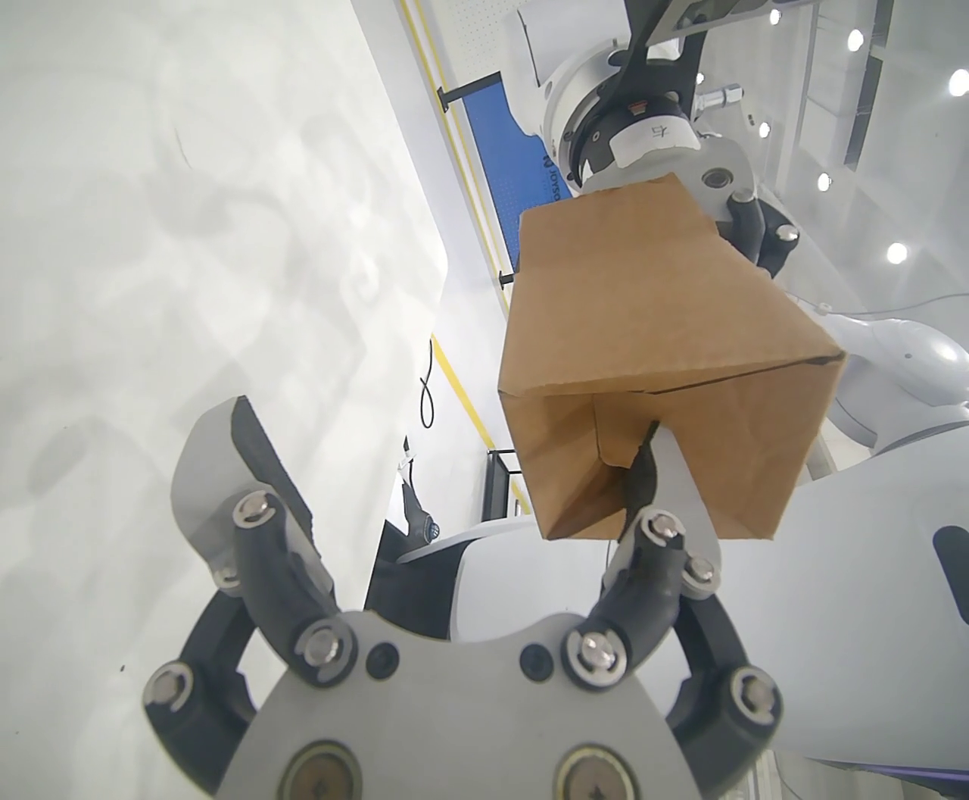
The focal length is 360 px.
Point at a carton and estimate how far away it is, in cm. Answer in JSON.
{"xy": [651, 318], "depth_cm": 10.3}
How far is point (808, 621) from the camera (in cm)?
26.2
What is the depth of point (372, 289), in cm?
37.4
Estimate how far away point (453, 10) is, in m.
2.043
